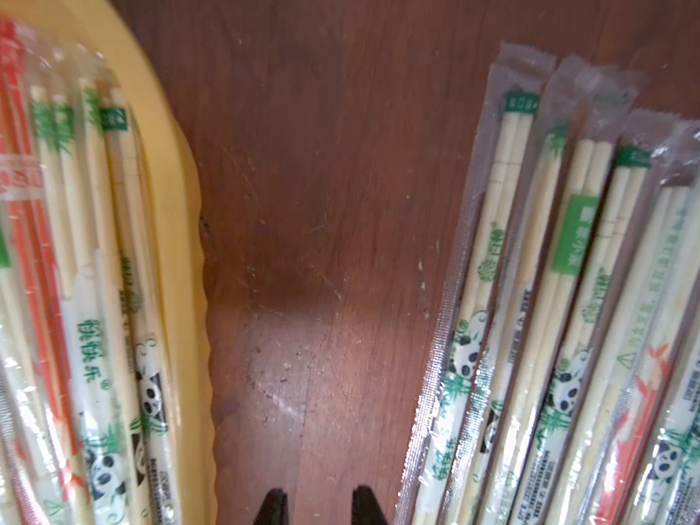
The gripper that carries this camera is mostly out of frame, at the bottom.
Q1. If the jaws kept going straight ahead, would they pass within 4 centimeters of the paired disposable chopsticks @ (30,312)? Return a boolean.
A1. false

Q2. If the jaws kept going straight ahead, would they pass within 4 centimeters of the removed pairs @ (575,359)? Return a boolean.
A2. false

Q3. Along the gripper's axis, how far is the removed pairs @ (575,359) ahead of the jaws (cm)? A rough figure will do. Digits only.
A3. 7

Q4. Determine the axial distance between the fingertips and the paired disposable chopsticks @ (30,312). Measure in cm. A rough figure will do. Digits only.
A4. 4

